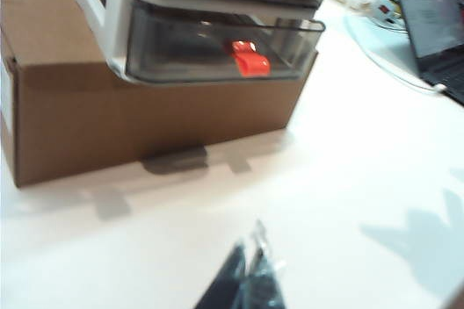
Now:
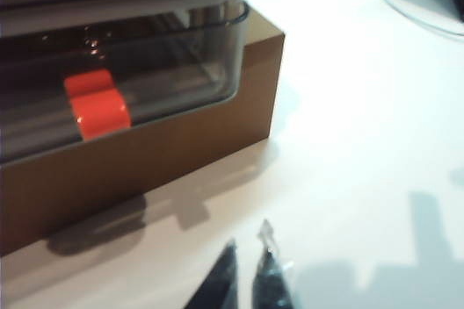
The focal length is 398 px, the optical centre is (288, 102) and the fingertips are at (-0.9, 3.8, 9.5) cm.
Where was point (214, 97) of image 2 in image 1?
[293, 75]
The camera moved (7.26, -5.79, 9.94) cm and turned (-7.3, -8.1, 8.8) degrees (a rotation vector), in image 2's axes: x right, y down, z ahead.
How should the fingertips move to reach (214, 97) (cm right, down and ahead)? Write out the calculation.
Match in image 1: (293, 75)
Lens distortion: small
Without the rotation = (293, 75) rotated by (7.3, 8.1, -8.8) degrees = (342, 18)
Disparity in x = 342 - 214 = 128 px
Pixels from centre = 342 - 288 = 54 px
Depth = (focal length * move right - pixels from centre * move ahead) / disparity = (398 * 7.26 - 54 * 9.94) / 128 = (2889.48 - 536.76) / 128 = 2352.72 / 128 = 18.4 cm
Right of the camera = (x - centre x) * depth / focal length = (214 - 288) * 18.4 / 398 = -3.4 cm
Down from the camera = (y - centre y) * depth / focal length = (97 - 102) * 18.4 / 398 = -0.2 cm
Offset = (right, down, depth) - fingertips = (-3.4, -0.2, 18.4) - (-0.9, 3.8, 9.5) = (-2.5, -4.0, 8.9) cm
Between the fingers? no
